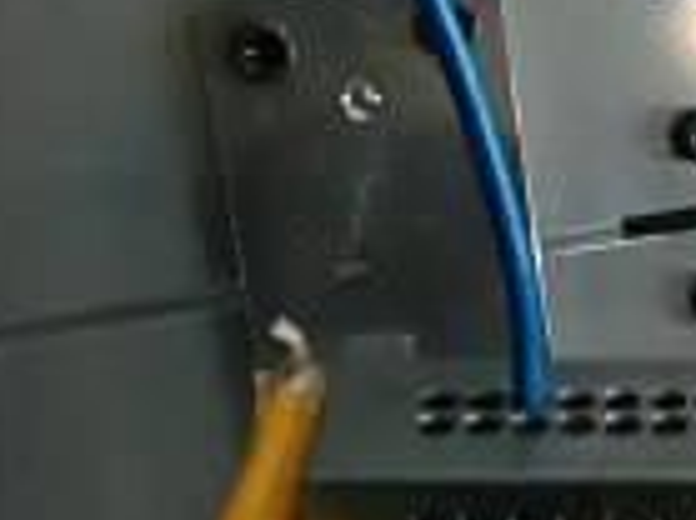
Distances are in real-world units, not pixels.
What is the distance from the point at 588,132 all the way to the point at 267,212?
56 millimetres

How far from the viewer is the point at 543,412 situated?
12.7 centimetres

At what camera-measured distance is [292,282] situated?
0.832 feet

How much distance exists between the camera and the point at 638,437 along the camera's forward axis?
0.402 feet

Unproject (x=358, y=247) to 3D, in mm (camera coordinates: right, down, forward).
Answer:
(2, -2, 252)

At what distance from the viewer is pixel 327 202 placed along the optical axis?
251mm

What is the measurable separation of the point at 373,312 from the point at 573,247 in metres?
0.037

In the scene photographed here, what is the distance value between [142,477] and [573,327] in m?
0.078

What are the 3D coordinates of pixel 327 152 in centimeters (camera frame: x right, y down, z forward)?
(-0.3, -1.8, 24.9)

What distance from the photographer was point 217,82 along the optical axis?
24.8 centimetres

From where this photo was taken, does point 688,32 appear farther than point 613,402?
Yes

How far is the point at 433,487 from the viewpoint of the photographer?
0.395ft

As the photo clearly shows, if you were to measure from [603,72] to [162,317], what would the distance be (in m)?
0.085

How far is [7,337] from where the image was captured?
10.17 inches

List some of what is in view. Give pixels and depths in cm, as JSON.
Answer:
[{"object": "dark grey connector", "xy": [573, 442], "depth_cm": 12.3}]

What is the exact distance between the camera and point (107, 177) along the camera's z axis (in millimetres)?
254

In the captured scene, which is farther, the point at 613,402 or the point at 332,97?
the point at 332,97
